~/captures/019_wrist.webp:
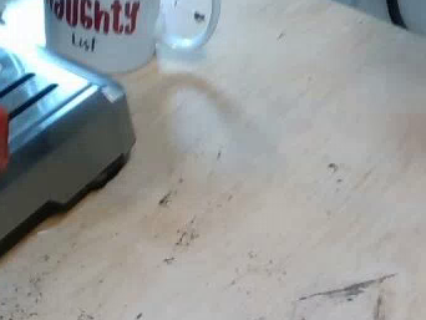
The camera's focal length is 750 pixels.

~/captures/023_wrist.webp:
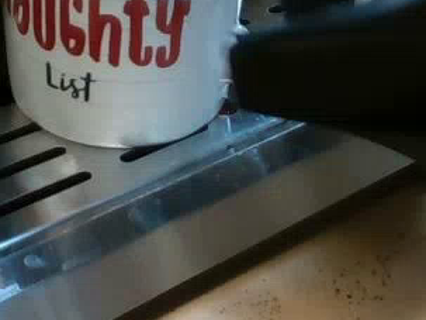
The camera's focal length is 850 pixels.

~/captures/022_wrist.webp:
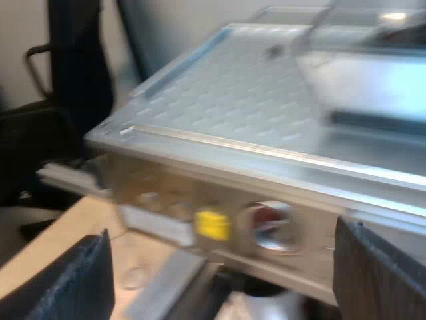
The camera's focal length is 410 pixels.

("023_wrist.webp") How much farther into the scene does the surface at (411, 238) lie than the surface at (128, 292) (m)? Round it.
approximately 0.08 metres
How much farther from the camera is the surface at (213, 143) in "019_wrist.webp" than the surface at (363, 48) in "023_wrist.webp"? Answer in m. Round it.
0.29 metres
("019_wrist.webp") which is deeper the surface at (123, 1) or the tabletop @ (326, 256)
the surface at (123, 1)
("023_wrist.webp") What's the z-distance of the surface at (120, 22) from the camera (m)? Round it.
approximately 0.25 metres
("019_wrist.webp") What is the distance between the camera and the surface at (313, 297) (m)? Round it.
approximately 0.40 metres
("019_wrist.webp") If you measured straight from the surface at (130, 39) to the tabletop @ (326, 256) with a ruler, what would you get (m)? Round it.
approximately 0.21 metres
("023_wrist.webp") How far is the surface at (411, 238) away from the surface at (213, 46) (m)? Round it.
approximately 0.12 metres
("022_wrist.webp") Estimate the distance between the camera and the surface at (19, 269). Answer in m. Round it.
approximately 0.66 metres
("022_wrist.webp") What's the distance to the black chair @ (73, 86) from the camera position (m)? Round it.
approximately 1.09 metres
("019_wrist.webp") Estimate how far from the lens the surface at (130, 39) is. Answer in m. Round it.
approximately 0.54 metres
